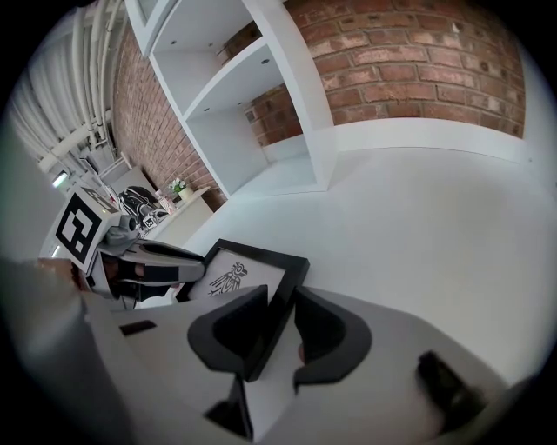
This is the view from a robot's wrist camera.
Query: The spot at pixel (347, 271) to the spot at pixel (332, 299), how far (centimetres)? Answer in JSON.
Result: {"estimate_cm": 4.6}
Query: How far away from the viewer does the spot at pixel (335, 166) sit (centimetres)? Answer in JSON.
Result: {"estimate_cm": 28.5}
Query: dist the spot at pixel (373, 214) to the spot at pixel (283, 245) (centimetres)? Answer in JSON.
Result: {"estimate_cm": 12.6}
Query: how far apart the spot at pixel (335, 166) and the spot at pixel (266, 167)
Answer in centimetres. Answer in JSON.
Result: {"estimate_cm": 25.5}
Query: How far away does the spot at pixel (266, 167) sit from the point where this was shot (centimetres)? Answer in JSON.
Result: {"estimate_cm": 45.5}
